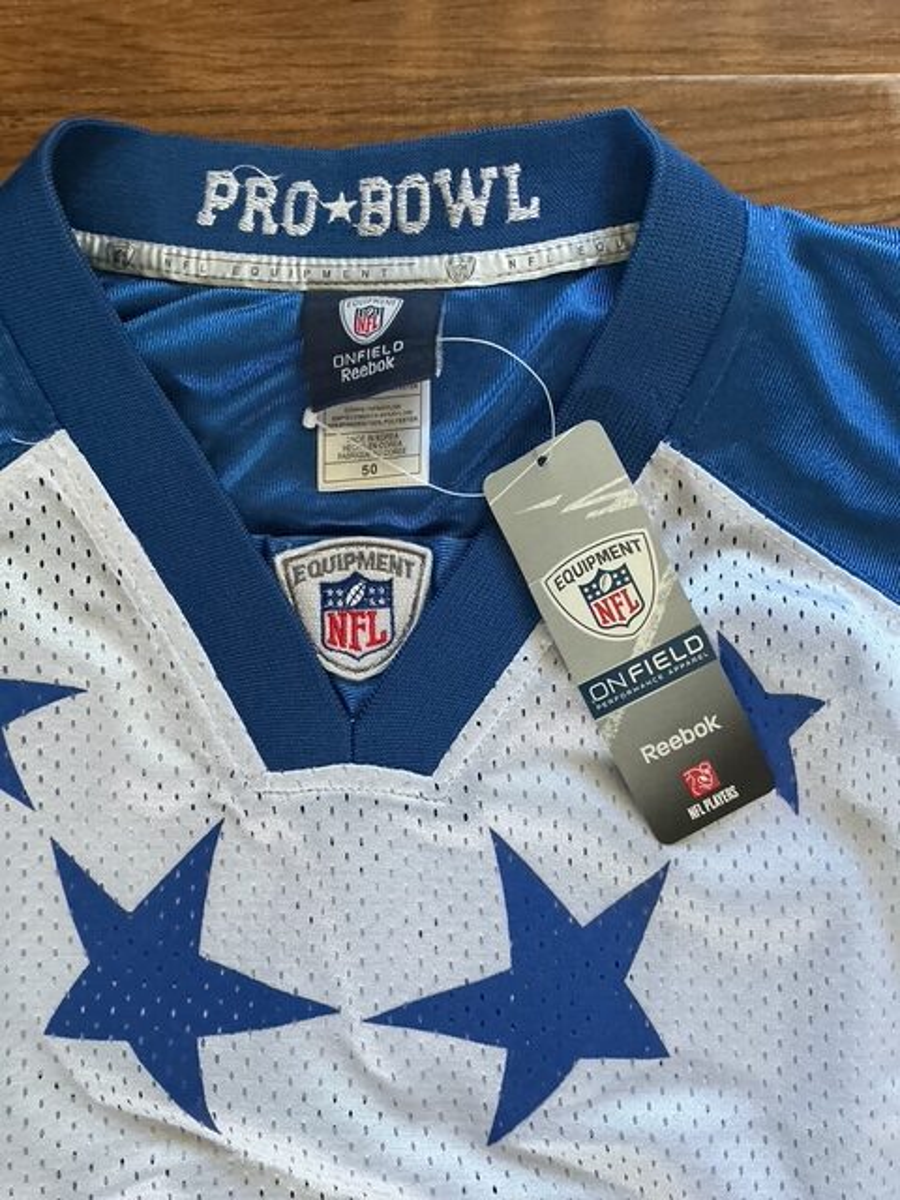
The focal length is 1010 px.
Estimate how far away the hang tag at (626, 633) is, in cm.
35.5
